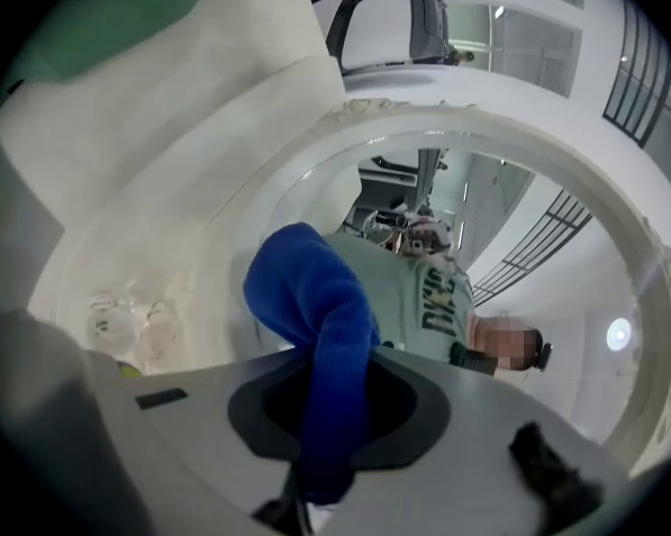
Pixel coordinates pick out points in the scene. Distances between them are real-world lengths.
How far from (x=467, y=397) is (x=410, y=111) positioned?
0.367m

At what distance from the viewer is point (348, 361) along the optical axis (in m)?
0.077

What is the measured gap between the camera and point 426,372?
66 millimetres

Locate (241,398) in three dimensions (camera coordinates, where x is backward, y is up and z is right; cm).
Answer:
(-5.3, -5.1, -3.7)

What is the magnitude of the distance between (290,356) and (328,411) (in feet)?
0.112

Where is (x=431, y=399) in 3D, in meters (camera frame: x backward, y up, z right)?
(-0.049, -0.050, 0.035)

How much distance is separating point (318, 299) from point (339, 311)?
0.015 m

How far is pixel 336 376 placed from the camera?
7.3cm

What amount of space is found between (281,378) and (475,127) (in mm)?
411

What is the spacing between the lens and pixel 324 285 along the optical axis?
0.321 ft

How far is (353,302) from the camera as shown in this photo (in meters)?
0.093

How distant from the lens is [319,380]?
7.4 centimetres

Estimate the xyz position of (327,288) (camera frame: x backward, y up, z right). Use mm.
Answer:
(-97, -12, -5)

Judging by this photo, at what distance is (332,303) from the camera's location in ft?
0.311

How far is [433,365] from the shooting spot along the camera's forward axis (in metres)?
0.069

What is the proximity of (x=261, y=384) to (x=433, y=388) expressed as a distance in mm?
72

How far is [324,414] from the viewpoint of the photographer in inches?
2.65
